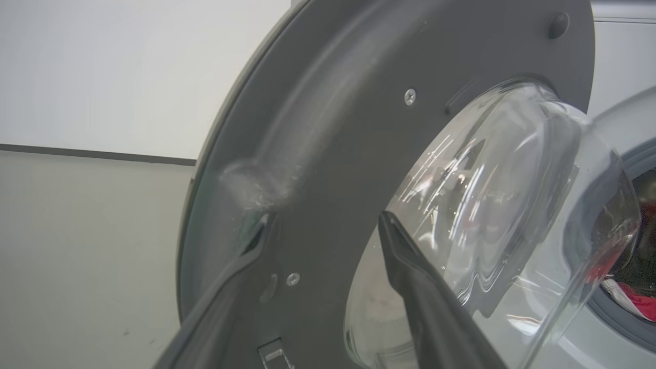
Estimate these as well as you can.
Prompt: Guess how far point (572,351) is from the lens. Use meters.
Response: about 0.414 m

